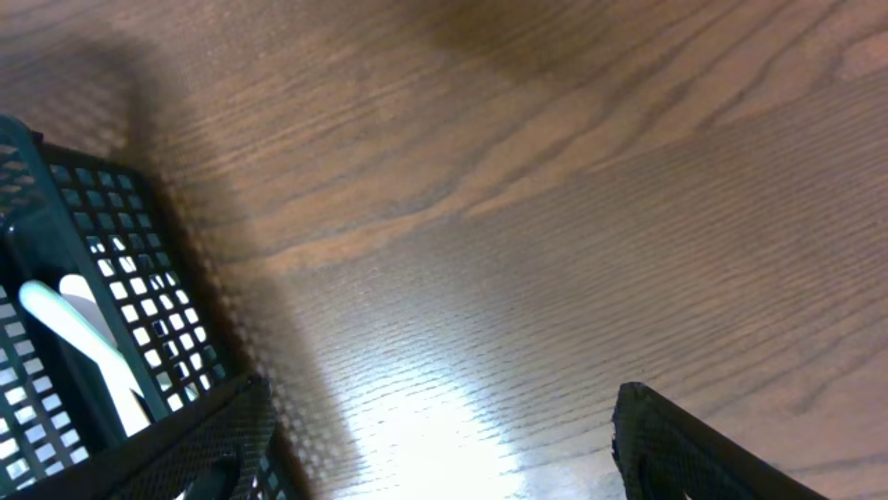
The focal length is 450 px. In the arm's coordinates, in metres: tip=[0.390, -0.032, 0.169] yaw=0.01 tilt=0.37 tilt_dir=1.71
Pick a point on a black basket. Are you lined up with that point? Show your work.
Black basket: pixel (85, 228)
Spot straight below the gripper: (456, 288)
Error right in the picture ≈ -0.177 m
Error up in the picture ≈ 0.037 m
Picture right, in the arm's axes = (cos(yaw), sin(yaw)) = (cos(0.01), sin(0.01)) = (1.000, 0.010)
Picture up, in the arm's axes = (-sin(yaw), cos(yaw)) = (-0.010, 1.000)
Move = error right × picture right + error up × picture up = -0.177 × (1.000, 0.010) + 0.037 × (-0.010, 1.000) = (-0.177, 0.035) m
Goal = tip + move = (0.390, -0.032) + (-0.177, 0.035) = (0.213, 0.003) m
Distance to move = √((-0.177)² + 0.035²) = 0.180 m
Lined up (within 0.02 m)? 0.180 ≥ 0.02, so no
